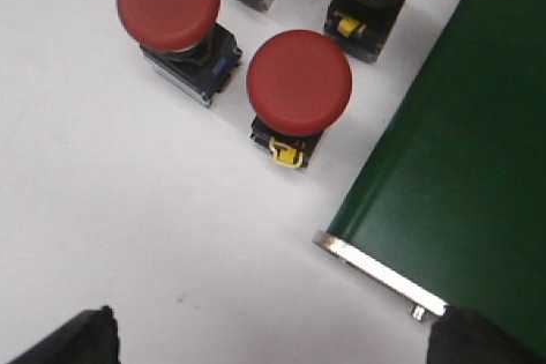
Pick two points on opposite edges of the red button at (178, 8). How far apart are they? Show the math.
Actual size ≈ 3.7 cm
Opposite edges: (118, 8), (218, 8)
Size in pixels = 218 - 118 = 100 px
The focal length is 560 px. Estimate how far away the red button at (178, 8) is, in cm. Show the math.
Depth = focal length * actual size / size in pixels = 560 * 3.7 / 100 = 20.7 cm
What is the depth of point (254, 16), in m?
0.285
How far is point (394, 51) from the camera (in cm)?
27.9
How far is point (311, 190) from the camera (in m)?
0.275
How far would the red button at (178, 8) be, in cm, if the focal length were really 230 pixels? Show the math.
Depth = focal length * actual size / size in pixels = 230 * 3.7 / 100 = 8.5 cm
